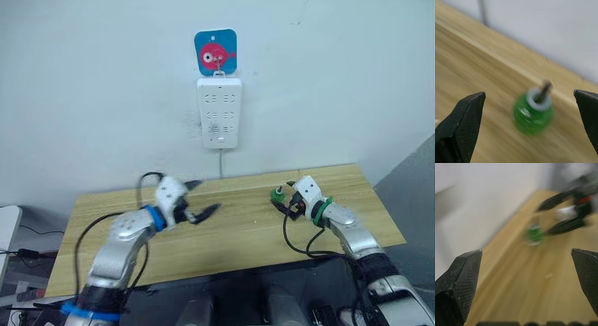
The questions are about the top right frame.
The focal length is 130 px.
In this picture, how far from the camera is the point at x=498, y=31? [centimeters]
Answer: About 26.9 cm.
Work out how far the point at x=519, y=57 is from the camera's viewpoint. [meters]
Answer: About 0.232 m.
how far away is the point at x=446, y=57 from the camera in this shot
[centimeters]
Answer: About 20.8 cm.
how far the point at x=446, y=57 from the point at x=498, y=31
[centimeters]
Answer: About 11.5 cm.
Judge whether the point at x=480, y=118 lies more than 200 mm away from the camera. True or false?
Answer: False.
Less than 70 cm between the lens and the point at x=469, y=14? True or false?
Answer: True.
